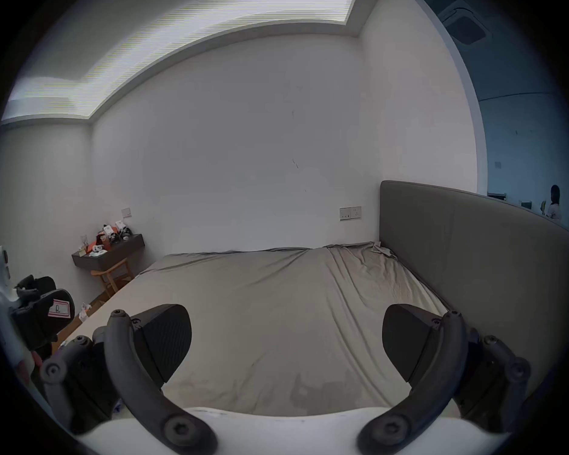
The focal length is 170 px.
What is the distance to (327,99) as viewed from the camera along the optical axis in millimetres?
1020

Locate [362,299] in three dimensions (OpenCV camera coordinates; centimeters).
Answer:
(36.7, 34.2, 71.2)

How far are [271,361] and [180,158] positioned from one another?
1.484 metres

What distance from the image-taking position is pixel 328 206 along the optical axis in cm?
126.3

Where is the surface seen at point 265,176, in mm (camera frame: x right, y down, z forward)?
(-140, -372, 1215)

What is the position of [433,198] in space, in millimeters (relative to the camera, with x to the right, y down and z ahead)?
(702, -137, 602)

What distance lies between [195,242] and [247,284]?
2.446ft

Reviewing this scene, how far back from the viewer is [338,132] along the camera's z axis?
1097 millimetres

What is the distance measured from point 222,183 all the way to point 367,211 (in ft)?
3.781

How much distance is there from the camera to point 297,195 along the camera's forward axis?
124.9 cm

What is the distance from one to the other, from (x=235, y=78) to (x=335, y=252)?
61.95 inches

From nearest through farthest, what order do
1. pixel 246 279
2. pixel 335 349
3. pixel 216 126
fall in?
pixel 335 349, pixel 246 279, pixel 216 126

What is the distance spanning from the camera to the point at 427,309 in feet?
1.759

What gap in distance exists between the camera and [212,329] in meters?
0.617

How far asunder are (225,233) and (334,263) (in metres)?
0.876

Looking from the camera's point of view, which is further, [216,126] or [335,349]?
[216,126]

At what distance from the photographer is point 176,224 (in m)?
1.348

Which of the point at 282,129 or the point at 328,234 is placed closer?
the point at 282,129

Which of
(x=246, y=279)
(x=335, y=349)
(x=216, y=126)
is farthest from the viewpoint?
(x=216, y=126)

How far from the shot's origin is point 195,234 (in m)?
1.370

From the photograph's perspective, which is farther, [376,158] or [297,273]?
[376,158]

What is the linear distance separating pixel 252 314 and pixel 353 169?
1148 mm

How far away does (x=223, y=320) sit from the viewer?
26.57 inches
